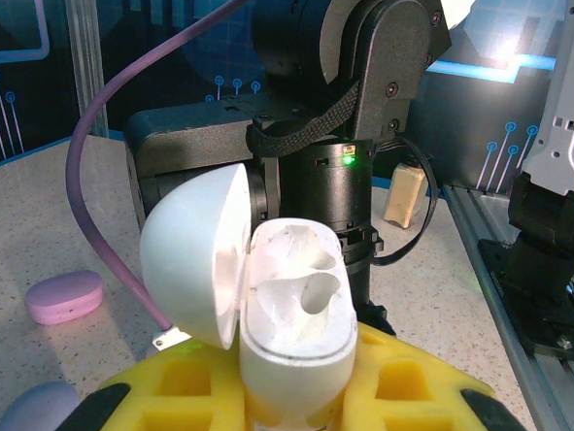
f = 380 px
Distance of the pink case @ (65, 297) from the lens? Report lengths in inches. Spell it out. twelve inches
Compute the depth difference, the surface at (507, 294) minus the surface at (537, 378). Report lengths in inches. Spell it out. three inches
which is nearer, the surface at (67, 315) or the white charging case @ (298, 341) the white charging case @ (298, 341)
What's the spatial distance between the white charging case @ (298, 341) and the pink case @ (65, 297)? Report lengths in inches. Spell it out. thirteen inches
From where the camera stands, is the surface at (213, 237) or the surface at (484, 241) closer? the surface at (213, 237)
